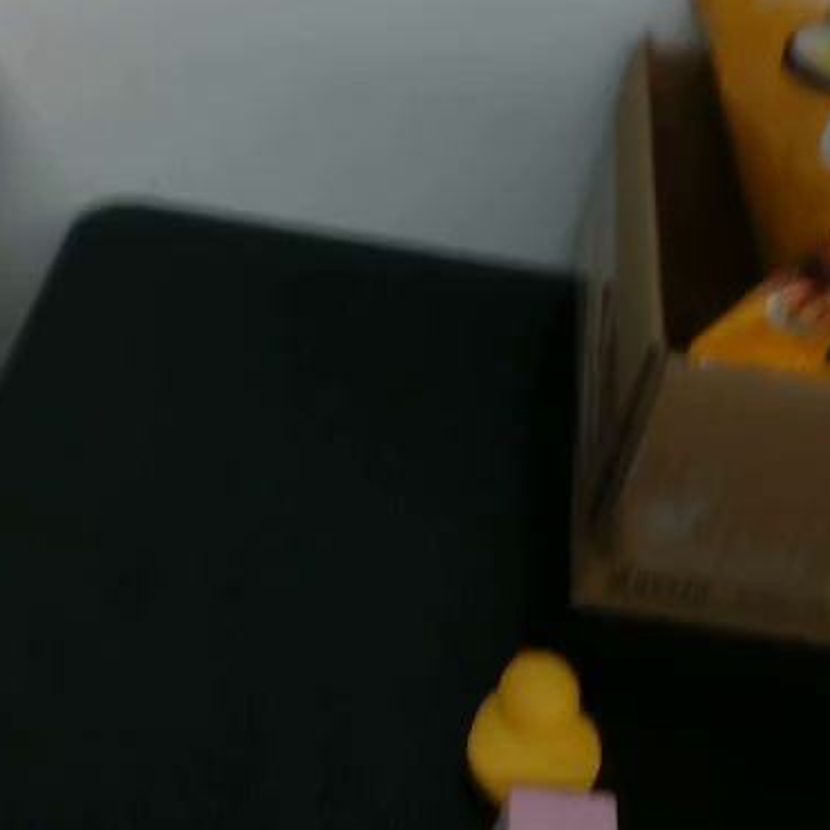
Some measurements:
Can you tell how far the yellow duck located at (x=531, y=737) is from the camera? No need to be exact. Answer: Close to 469 mm.
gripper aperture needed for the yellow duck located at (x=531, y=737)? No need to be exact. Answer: 41 mm wide.
